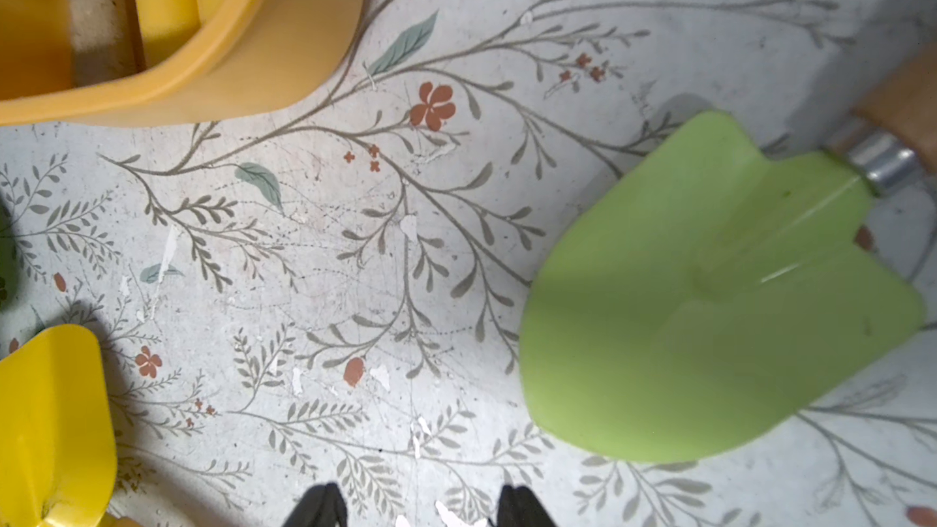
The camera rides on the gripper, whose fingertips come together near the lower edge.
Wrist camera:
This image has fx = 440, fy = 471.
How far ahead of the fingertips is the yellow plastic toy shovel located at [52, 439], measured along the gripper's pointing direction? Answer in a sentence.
Projected onto the approach axis, the distance from the fingertips to the yellow plastic toy shovel located at [52, 439] comes to 6.7 cm.
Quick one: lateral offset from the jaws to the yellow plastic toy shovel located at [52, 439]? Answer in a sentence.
Lining my fingers up with the yellow plastic toy shovel located at [52, 439] takes a sideways move of 15.4 cm left.
